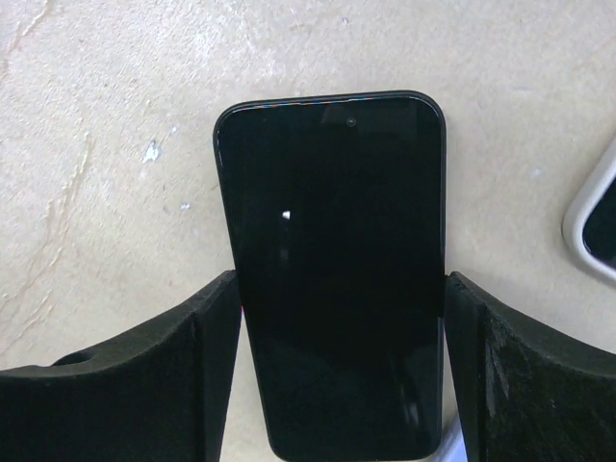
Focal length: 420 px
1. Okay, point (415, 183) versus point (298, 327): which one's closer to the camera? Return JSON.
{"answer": "point (415, 183)"}
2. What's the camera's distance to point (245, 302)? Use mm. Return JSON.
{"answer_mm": 152}
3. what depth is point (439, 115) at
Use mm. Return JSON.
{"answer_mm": 121}
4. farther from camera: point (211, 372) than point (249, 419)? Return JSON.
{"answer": false}
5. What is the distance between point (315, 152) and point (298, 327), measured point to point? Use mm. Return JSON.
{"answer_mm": 64}
